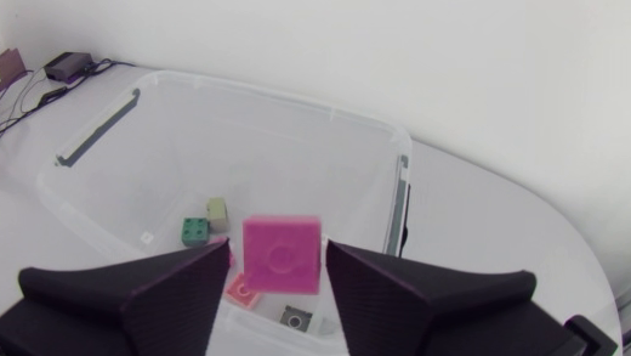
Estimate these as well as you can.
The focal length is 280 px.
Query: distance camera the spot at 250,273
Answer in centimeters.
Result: 11.9 cm.
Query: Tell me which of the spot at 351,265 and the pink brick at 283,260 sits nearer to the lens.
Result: The spot at 351,265.
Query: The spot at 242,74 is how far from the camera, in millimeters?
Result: 548 mm.
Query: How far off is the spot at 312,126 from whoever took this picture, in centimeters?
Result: 24.7 cm.
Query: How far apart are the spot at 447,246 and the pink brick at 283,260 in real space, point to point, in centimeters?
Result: 31.8 cm.
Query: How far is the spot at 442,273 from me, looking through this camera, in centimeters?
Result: 6.7 cm.
